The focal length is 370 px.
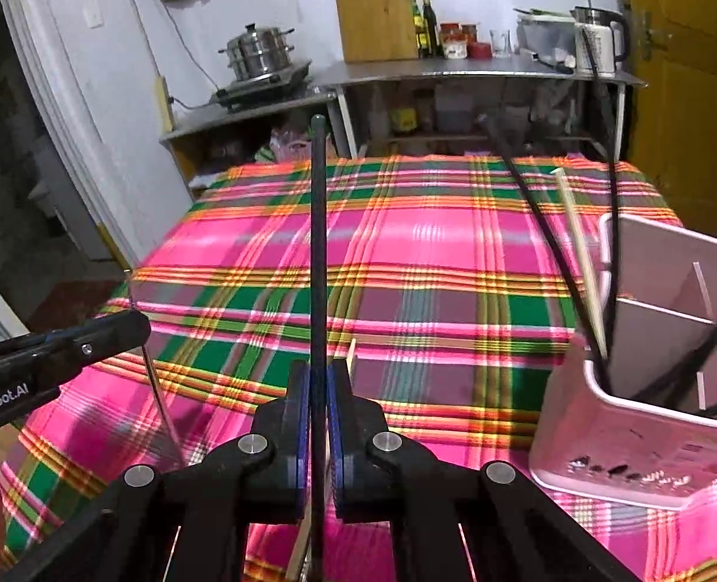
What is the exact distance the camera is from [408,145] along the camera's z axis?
149.4 cm

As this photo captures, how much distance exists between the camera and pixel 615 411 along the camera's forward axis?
0.12 meters

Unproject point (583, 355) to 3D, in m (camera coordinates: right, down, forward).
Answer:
(0.105, 0.030, 0.145)

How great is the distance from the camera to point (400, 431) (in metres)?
0.24

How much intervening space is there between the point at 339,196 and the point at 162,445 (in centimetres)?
38.4

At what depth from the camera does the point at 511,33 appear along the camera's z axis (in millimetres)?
1131

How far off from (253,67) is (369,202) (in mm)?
1060

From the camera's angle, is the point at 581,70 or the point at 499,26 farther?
the point at 499,26

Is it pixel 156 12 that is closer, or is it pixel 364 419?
pixel 364 419

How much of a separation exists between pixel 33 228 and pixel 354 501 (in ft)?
11.14

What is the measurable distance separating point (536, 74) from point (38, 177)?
313.7 cm

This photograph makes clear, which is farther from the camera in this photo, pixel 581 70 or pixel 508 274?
pixel 581 70

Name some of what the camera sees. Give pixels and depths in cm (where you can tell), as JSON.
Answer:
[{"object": "plaid cloth", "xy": [406, 261], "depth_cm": 36.3}, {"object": "pale wooden stick", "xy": [311, 522]}, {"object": "pink divided holder", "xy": [661, 439]}, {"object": "dark chopstick", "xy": [317, 249]}]

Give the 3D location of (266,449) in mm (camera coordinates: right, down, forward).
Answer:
(-20, 36, 75)

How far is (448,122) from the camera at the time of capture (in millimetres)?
1369

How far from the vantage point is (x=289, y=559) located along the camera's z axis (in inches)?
7.20

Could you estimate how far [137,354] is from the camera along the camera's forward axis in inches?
13.04

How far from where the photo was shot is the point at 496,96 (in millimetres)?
1272
